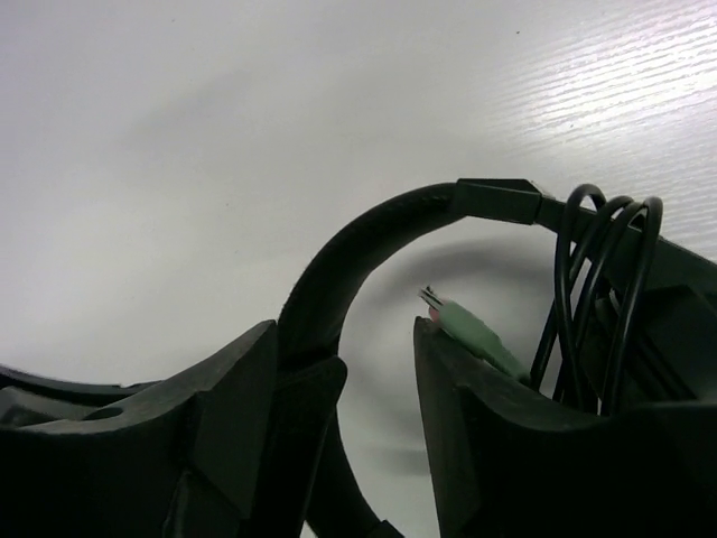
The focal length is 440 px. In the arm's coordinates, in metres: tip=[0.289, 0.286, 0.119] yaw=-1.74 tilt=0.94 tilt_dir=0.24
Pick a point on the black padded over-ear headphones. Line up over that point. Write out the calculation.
Black padded over-ear headphones: at (312, 318)
Where the gripper would land: (435, 302)
Error right in the picture ≈ -0.021 m
Error up in the picture ≈ 0.002 m
Picture right, in the arm's axes = (cos(yaw), sin(yaw)) = (cos(-1.74), sin(-1.74)) = (-0.168, -0.986)
Picture up, in the arm's axes = (-sin(yaw), cos(yaw)) = (0.986, -0.168)
Move = error right × picture right + error up × picture up = -0.021 × (-0.168, -0.986) + 0.002 × (0.986, -0.168) = (0.006, 0.020) m
Target = tip + move = (0.289, 0.286) + (0.006, 0.020) = (0.295, 0.306) m
Distance to move = √(0.006² + 0.020²) = 0.021 m
Lined up to begin with (within 0.02 m)? 0.021 ≥ 0.02, so no
